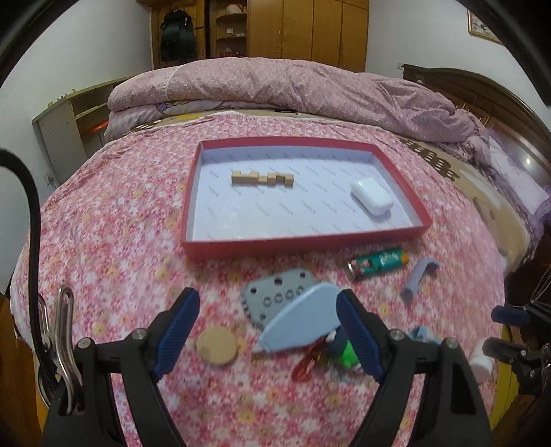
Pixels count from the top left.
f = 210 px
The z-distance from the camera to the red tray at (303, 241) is 17.8 centimetres.
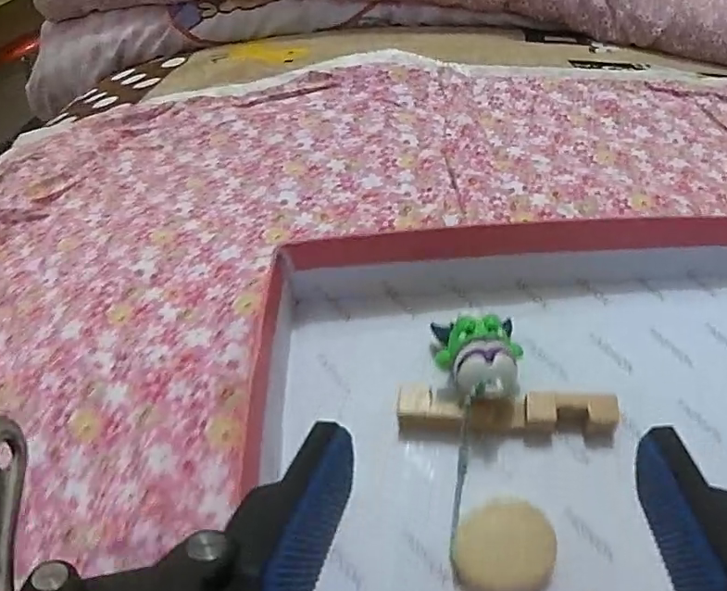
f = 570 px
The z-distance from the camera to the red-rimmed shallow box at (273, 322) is 20.7 centimetres.
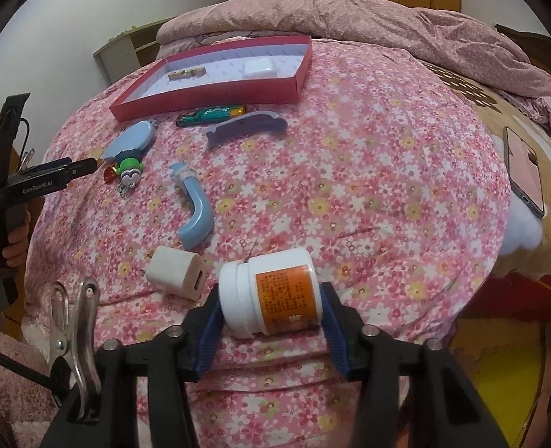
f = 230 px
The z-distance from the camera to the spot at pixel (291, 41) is 26.5 centimetres.
